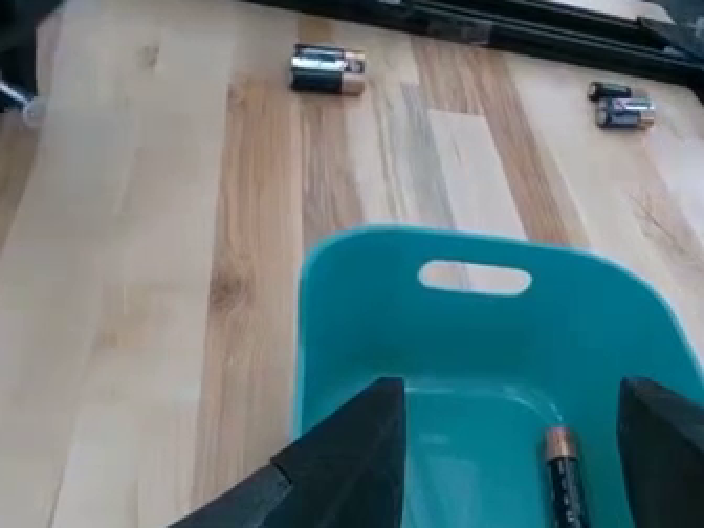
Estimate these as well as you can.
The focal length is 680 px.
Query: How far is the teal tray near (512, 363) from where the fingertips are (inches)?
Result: 7.9 inches
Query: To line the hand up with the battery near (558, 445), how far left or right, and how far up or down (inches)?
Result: right 1.5 inches, then down 4.2 inches
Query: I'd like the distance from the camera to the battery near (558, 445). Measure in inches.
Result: 11.4 inches
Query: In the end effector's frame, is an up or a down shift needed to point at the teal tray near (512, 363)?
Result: down
